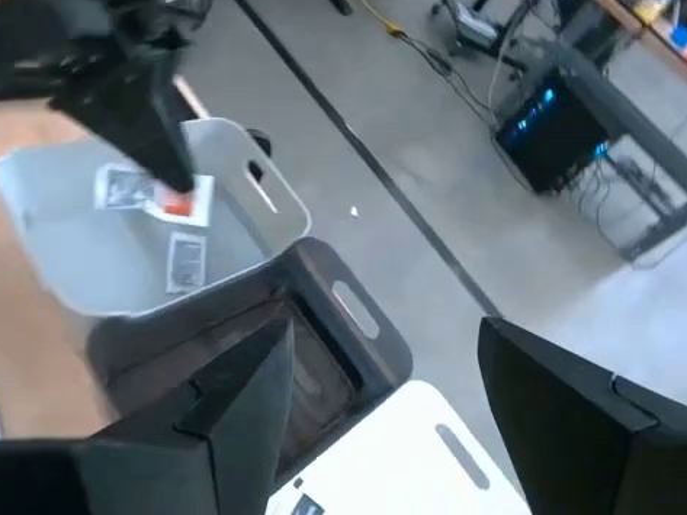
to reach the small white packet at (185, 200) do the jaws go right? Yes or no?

no

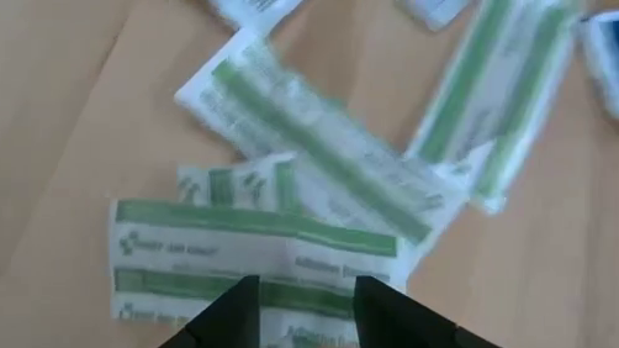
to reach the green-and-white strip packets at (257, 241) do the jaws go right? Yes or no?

no

